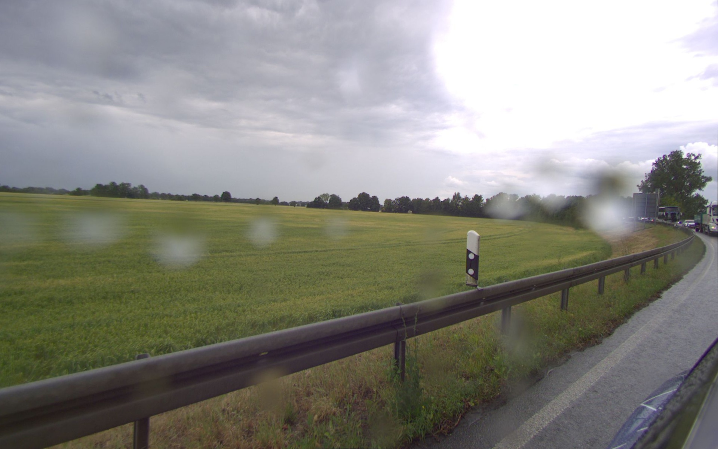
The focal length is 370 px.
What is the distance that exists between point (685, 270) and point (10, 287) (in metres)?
19.7

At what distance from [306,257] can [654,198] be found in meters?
79.3

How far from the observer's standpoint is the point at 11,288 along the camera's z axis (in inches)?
414

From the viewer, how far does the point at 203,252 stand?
20.4m

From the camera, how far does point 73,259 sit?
16411mm

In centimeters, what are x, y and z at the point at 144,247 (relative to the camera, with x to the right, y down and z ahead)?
(-1207, 150, 2141)

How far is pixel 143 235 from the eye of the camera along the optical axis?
28.6m

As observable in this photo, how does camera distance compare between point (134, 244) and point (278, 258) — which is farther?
point (134, 244)

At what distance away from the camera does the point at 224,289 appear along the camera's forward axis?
12.0 metres

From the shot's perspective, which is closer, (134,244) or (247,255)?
(247,255)

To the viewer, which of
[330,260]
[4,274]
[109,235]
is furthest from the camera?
[109,235]

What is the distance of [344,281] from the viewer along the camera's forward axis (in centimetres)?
1406

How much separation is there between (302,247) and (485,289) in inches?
598

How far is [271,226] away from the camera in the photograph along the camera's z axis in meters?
47.3

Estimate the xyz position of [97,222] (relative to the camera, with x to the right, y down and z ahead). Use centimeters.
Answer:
(-2634, 23, 3814)

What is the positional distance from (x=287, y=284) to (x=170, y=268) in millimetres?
5693

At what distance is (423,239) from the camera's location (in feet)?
124

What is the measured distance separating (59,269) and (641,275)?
62.1 feet

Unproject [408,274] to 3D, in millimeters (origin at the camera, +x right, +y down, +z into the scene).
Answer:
(2337, 2245, 16060)

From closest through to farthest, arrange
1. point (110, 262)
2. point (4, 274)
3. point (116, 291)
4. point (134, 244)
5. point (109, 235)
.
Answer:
point (116, 291) → point (4, 274) → point (110, 262) → point (134, 244) → point (109, 235)

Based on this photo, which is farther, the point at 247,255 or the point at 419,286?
the point at 247,255

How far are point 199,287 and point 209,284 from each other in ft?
1.26

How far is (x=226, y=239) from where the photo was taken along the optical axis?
29002mm
